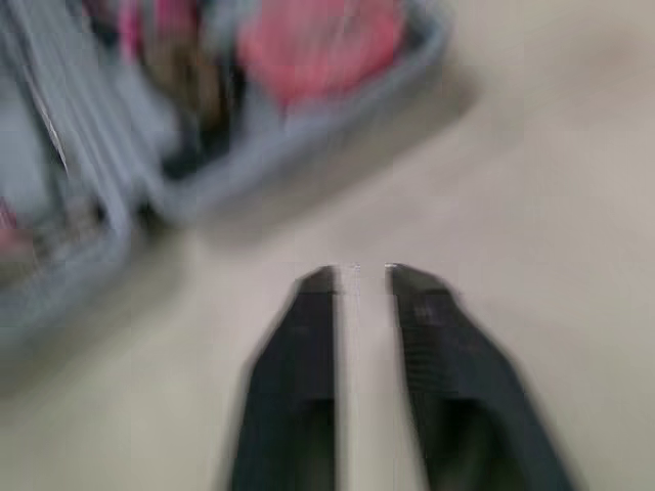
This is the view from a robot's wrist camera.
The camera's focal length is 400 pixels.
Tell me which of the point at [43, 30] and the point at [351, 127] is more distant from the lens. The point at [43, 30]
What depth does the camera see the point at [23, 312] at (inches)? About 4.9 inches
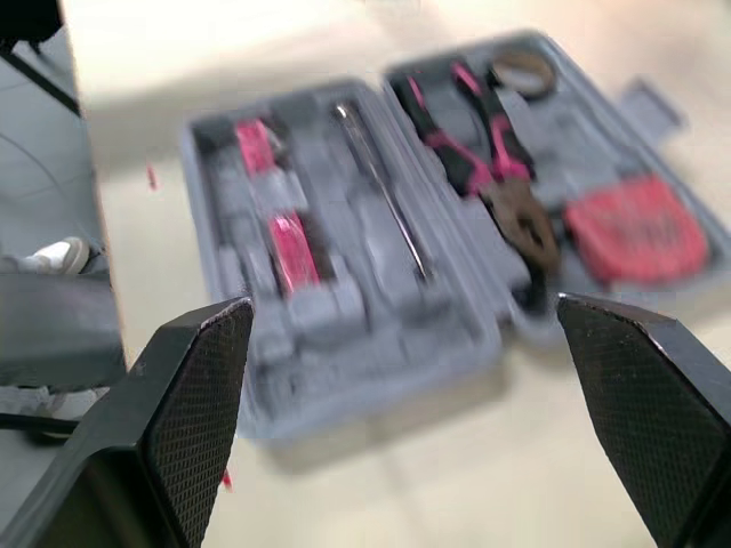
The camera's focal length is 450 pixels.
Tell me which of the point at [586, 388] and the point at [382, 381] is more distant from the lens. The point at [382, 381]
What depth does the camera see the point at [305, 298] at (inches)? About 8.2 inches
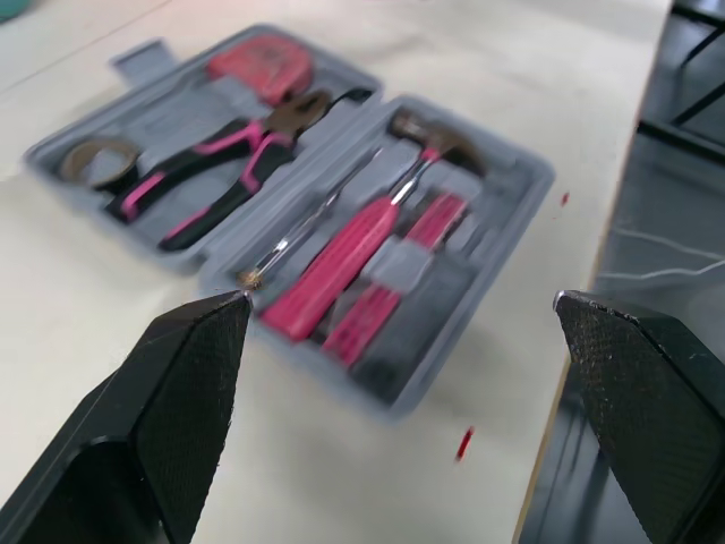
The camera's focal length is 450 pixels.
Tell me which of the point at [518, 277] and the point at [186, 363] is more distant from the lens. The point at [518, 277]
What depth does the camera see the point at [511, 76] at (inches)? About 14.6 inches
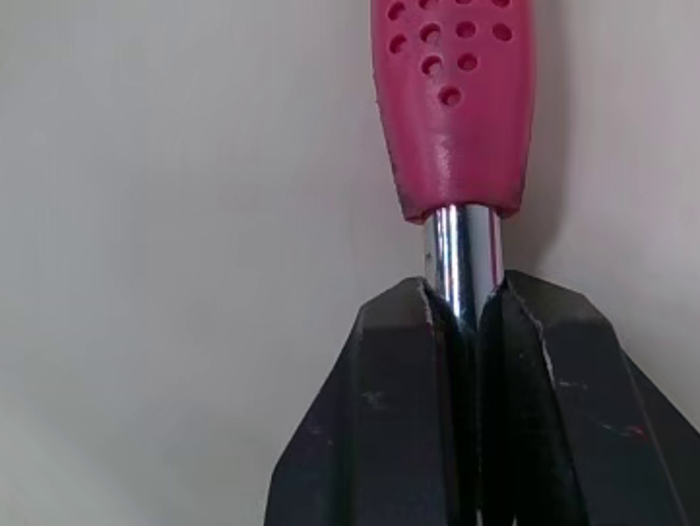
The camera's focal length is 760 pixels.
What depth does the camera see the point at [127, 99] at (inches)? About 4.4 inches
